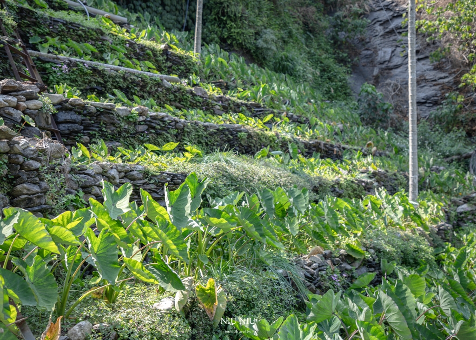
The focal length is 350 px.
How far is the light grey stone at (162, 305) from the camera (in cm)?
233.4
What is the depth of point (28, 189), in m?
2.865
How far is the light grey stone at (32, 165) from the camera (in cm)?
291.8
